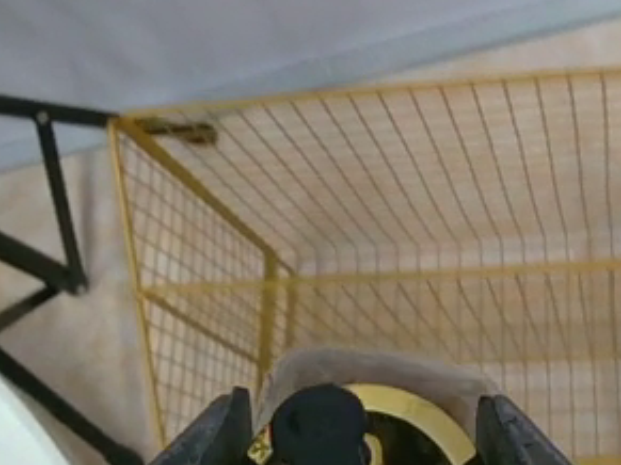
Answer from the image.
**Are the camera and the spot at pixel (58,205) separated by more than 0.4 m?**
yes

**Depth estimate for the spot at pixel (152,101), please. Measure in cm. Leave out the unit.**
74.6

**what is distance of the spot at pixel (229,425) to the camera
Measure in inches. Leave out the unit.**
5.0

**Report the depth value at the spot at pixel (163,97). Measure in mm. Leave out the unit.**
743

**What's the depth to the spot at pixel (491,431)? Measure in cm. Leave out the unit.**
12.2

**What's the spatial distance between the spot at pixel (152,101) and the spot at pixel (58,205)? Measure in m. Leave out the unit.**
0.163

